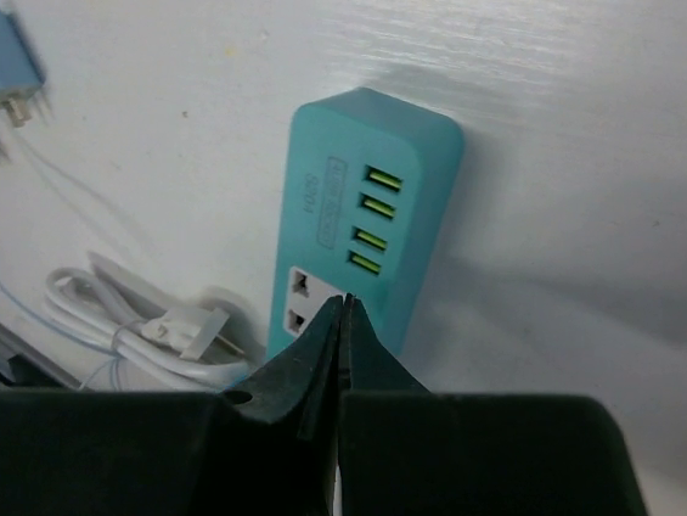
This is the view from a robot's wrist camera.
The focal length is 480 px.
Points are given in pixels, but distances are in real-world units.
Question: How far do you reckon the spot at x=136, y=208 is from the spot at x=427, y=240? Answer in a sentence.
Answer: The 3D distance between the spot at x=136, y=208 and the spot at x=427, y=240 comes to 0.191 meters.

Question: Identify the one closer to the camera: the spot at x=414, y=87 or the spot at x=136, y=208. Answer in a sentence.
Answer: In this photo, of the spot at x=414, y=87 and the spot at x=136, y=208, the one closer to the camera is the spot at x=414, y=87.

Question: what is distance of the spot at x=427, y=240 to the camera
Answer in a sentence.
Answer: The camera sees the spot at x=427, y=240 at a depth of 0.164 meters.

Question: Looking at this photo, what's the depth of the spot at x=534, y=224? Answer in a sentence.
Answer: The distance from the camera to the spot at x=534, y=224 is 0.153 meters.

